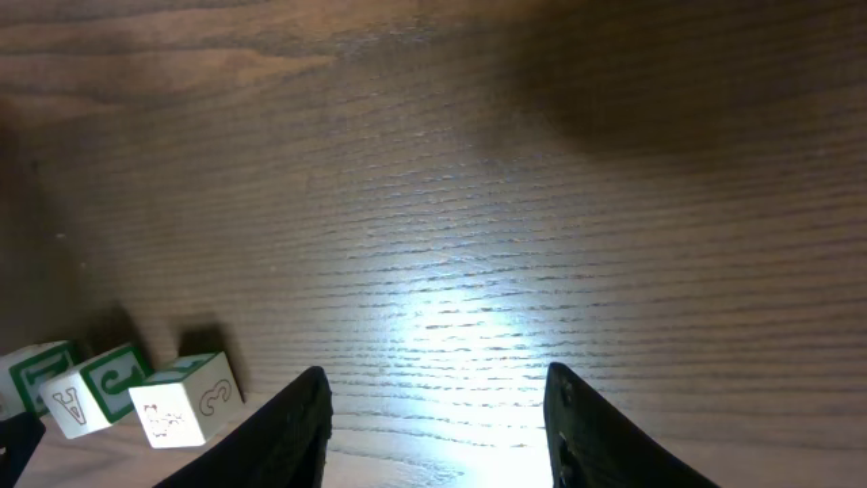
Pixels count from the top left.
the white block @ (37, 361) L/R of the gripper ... Left.
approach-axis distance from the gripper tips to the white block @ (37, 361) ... 3.7 in.
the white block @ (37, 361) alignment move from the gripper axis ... Left by 7.5 in / down by 2.7 in.
